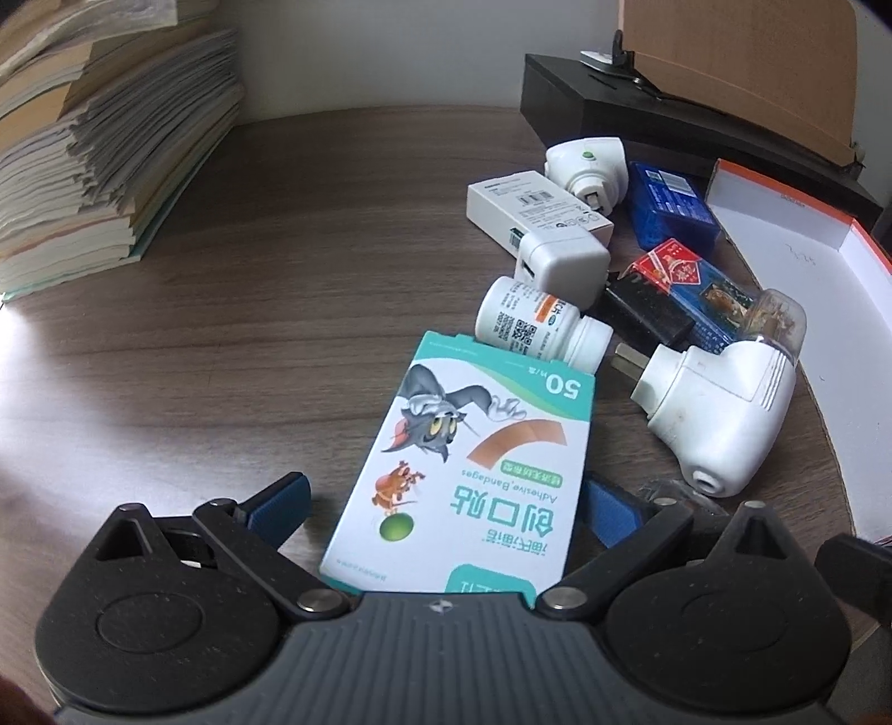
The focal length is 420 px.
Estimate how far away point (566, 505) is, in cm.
12.2
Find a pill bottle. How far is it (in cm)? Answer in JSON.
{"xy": [537, 327], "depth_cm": 17.2}
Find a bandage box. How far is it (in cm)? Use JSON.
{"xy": [469, 475], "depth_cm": 12.8}
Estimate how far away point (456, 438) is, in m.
0.136
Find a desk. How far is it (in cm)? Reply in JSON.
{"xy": [251, 313], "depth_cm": 21.2}
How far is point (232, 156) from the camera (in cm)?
34.5
